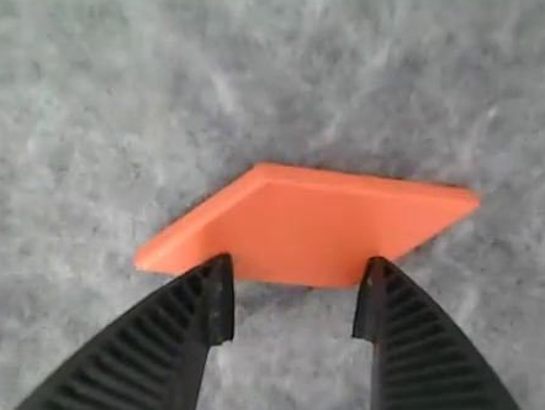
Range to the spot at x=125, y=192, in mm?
126

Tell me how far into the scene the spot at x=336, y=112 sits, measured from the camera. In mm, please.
122

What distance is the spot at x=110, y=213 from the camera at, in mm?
128

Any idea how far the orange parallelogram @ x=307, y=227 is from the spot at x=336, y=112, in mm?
26

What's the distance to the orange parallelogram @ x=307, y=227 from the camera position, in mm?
122

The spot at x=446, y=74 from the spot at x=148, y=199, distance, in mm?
71

